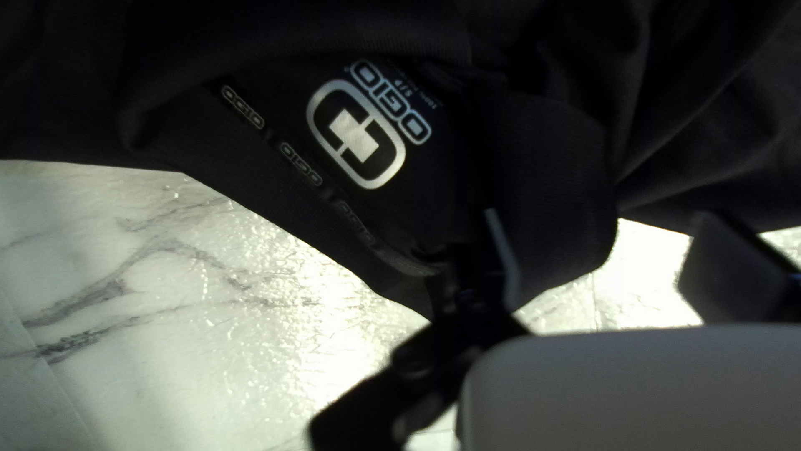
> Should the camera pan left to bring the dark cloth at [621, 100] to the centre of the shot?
no
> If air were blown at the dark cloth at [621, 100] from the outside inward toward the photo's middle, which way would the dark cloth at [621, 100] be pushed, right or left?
left
